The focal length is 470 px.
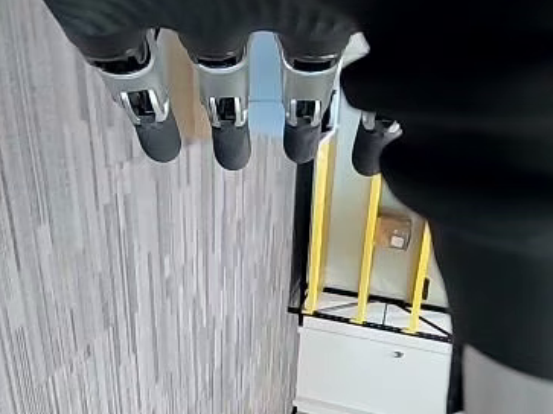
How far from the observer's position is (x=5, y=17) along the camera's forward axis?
0.666 meters

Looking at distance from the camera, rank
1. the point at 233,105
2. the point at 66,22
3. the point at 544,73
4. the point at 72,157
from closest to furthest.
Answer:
the point at 544,73
the point at 66,22
the point at 233,105
the point at 72,157

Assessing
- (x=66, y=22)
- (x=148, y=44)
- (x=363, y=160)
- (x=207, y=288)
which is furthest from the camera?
(x=207, y=288)

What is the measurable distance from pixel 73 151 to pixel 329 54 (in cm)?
79.1

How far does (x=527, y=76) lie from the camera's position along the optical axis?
5.3 centimetres

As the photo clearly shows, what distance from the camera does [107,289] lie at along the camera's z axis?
0.990 meters

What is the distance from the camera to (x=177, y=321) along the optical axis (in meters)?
1.321

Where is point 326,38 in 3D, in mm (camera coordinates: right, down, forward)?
(12, -41, 122)

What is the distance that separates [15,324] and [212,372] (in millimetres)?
982

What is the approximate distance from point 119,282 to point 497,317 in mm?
1046

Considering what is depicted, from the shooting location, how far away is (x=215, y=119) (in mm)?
174

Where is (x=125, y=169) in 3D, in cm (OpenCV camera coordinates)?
(-31.4, -7.6, 99.2)

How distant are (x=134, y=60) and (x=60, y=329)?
0.873m

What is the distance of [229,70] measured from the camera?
14.9 cm

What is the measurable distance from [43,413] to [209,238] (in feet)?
2.295

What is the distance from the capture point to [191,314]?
1408mm

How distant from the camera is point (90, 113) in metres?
0.867

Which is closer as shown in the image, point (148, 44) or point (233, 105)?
point (148, 44)

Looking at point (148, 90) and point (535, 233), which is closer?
point (535, 233)

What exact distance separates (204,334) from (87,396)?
58.0 centimetres

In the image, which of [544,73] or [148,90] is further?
[148,90]

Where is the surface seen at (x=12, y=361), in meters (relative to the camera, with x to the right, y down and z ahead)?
(-0.446, 0.261, 0.770)

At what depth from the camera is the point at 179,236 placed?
1254 millimetres
